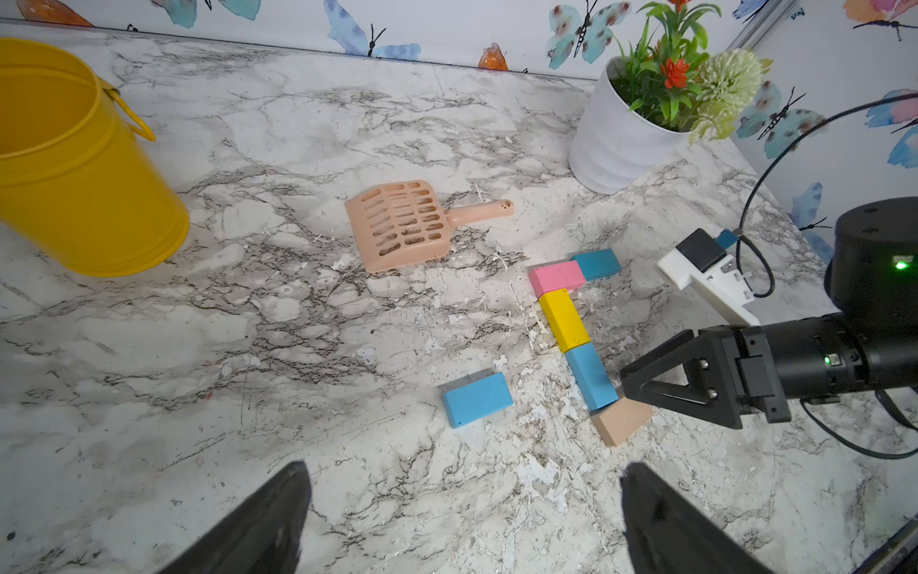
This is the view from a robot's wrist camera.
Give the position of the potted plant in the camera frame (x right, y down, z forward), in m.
(0.222, -0.196, 0.344)
